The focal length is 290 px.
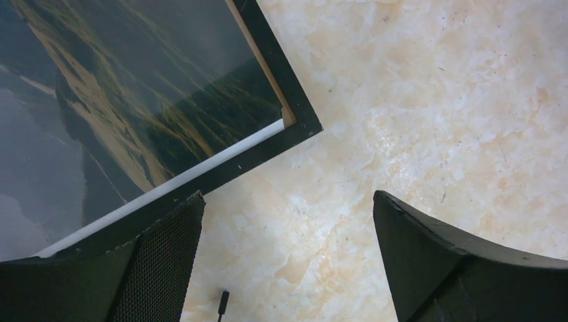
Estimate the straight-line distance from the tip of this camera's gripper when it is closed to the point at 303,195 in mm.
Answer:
171

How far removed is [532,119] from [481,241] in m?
0.341

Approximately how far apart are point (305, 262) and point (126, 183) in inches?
8.29

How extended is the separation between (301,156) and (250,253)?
120 mm

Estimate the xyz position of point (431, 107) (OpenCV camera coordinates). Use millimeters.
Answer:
(161, -60, 323)

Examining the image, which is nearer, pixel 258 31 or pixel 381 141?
pixel 258 31

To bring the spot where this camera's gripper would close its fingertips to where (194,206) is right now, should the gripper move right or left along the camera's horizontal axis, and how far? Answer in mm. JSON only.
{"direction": "left", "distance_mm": 44}

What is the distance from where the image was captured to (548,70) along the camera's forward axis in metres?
0.331

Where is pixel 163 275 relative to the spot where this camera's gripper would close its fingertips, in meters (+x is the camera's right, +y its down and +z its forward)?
(-0.044, 0.020, -0.049)

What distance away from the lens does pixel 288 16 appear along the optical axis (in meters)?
0.309

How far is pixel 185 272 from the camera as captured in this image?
0.123m

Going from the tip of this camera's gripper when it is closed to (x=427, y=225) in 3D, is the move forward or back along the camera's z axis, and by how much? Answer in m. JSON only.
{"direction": "back", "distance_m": 0.050}

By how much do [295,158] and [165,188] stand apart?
14.2 centimetres

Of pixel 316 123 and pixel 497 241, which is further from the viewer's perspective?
pixel 497 241

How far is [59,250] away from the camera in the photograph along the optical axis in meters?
0.302

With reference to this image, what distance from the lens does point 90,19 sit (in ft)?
0.965

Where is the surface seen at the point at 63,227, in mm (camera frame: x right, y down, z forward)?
(-238, 70, 301)

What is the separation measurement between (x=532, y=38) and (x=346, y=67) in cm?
21.9

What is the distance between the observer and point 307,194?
31.8cm

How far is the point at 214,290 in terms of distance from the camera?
31.5 cm

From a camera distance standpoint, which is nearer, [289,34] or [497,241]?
[289,34]

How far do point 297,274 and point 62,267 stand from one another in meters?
0.291

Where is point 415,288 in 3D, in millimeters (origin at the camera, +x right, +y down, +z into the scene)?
(44, 45, 101)

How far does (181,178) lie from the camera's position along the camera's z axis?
30.7 centimetres

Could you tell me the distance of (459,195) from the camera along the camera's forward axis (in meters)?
0.330
